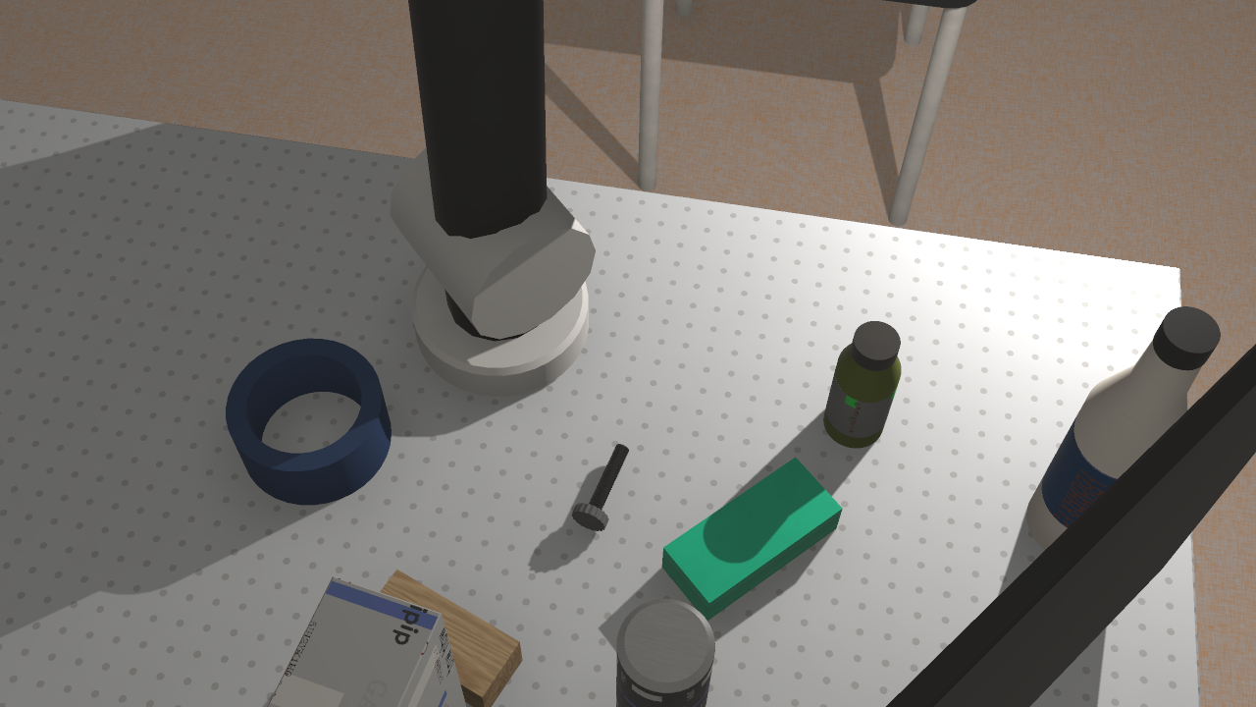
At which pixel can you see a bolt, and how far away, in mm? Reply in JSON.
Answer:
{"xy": [594, 509], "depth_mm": 910}

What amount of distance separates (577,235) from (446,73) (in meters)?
0.17

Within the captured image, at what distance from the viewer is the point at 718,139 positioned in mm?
2166

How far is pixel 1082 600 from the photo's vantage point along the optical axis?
1.548 ft

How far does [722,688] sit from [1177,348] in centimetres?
34.1

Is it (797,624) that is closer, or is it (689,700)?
(689,700)

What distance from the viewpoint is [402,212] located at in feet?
2.99

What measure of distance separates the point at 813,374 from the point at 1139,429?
261 mm

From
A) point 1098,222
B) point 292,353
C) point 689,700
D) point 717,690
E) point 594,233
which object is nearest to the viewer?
point 689,700

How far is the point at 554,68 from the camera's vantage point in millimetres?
2245

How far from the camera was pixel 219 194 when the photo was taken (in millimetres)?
1080

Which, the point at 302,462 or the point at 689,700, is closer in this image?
the point at 689,700

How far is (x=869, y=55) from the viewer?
2.27 metres

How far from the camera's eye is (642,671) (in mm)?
736

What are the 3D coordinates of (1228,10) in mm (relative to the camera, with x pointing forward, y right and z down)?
(2332, 1006, -575)

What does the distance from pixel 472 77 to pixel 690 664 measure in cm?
33.6

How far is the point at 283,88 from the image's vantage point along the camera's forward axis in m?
2.21

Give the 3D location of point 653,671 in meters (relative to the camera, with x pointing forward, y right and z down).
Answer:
(0.736, 0.013, 0.168)
